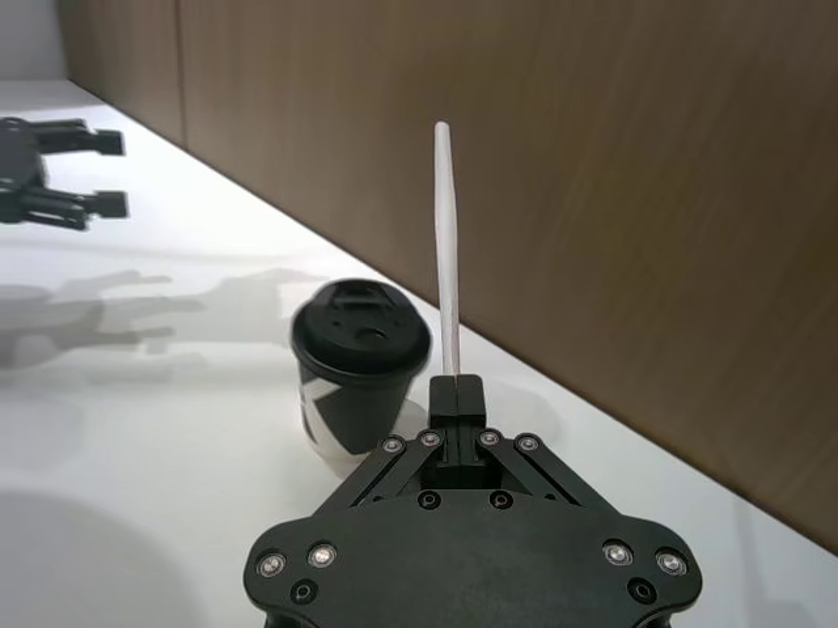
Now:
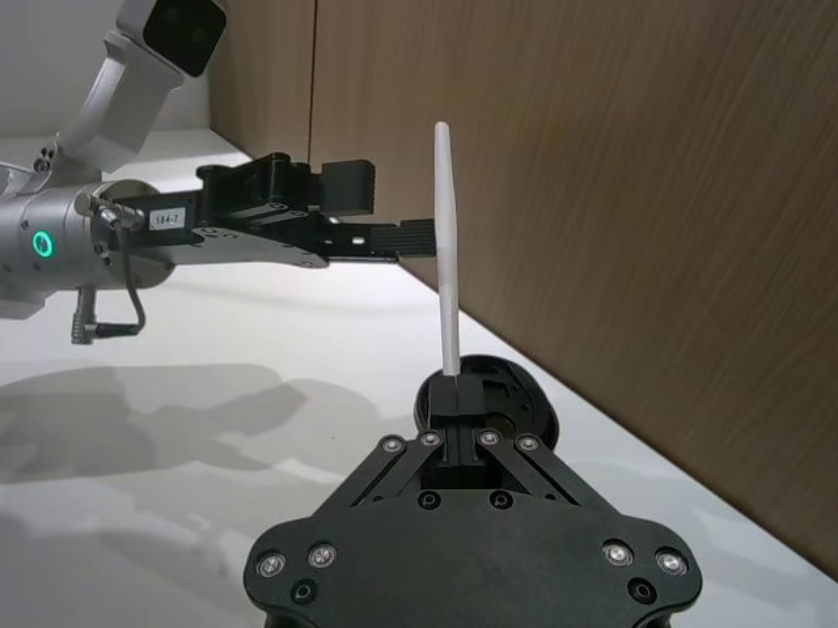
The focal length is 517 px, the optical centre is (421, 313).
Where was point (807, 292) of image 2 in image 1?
[648, 206]
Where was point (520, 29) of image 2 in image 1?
out of view
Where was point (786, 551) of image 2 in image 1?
[643, 442]
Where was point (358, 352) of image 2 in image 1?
[243, 300]
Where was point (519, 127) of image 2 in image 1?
[391, 64]
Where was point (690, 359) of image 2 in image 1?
[558, 279]
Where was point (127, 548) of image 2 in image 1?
out of view
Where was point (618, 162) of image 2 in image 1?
[484, 95]
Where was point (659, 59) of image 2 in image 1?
out of view
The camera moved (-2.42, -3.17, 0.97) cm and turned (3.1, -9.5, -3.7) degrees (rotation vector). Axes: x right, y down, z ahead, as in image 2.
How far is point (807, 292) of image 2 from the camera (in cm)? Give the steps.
In image 1: (648, 206)
Lens distortion: small
Without the rotation = (648, 206) rotated by (-3.1, 9.5, 3.7) degrees = (763, 245)
Disparity in y = 245 - 292 = -47 px
Pixels from centre = 245 - 313 = -68 px
Depth = (focal length · move down - pixels from centre · move ahead) / disparity = (517 · (-3.17) - (-68) · 0.97) / (-47) = (-1638.89 - (-65.96)) / (-47) = -1572.93 / (-47) = 33.5 cm
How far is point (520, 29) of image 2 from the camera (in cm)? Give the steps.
In image 1: out of view, so can't triangulate
Estimated depth ≈ 44.0 cm
